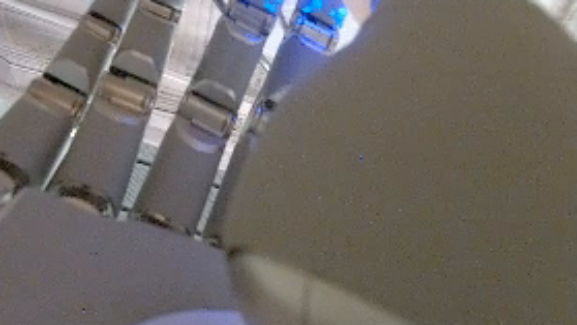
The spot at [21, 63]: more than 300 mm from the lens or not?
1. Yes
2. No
1
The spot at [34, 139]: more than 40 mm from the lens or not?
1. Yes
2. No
1
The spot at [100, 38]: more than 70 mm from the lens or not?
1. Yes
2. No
1
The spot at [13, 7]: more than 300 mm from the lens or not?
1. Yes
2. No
1
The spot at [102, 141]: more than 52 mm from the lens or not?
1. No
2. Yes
2
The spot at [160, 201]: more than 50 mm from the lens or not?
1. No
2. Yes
2
